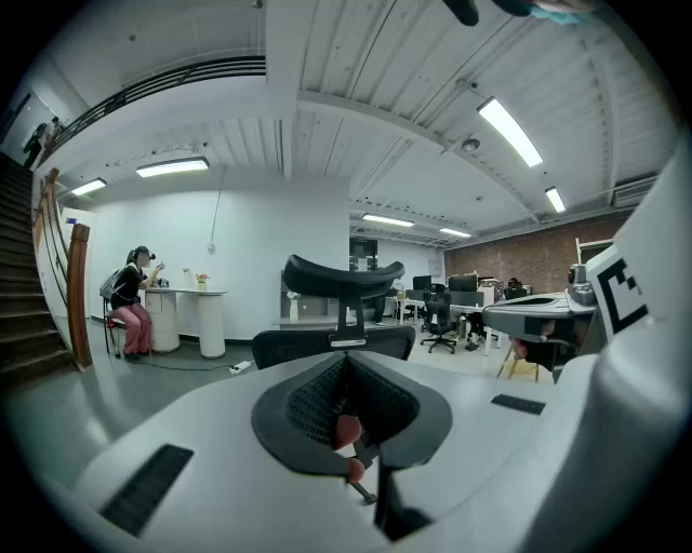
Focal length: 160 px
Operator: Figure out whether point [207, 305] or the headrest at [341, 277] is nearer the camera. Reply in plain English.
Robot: Depth-wise, of the headrest at [341, 277] and point [207, 305], the nearer is the headrest at [341, 277].
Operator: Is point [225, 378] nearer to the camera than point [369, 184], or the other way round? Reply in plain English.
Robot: Of point [369, 184] and point [225, 378], the camera is closer to point [225, 378].
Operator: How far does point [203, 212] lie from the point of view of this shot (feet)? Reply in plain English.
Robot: The camera sees point [203, 212] at a depth of 6.0 feet.
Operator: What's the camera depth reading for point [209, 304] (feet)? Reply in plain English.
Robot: The estimated depth of point [209, 304] from the camera is 4.8 feet.
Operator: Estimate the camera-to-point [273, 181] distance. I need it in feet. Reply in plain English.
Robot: The z-distance from the camera to point [273, 181] is 7.1 feet.
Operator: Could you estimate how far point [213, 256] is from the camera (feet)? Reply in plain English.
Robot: Point [213, 256] sits 6.1 feet from the camera.
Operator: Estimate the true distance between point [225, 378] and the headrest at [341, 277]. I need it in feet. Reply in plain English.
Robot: A straight line from point [225, 378] to the headrest at [341, 277] would be 5.2 feet long.
